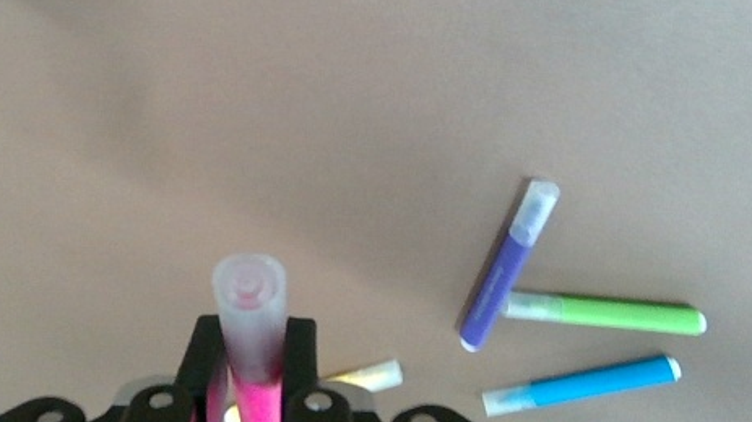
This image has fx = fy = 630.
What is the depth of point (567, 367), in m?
0.429
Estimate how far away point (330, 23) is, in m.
0.280
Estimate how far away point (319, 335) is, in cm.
40.7
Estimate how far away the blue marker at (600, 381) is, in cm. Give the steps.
Actual span ~ 13.1 cm
Endpoints: (485, 403), (680, 366)
Span in the image = sqrt((680 - 485)**2 + (403 - 366)**2) = 198 px
Depth = focal length * actual span / span in the image = 630 * 13.1 / 198 = 41.7 cm
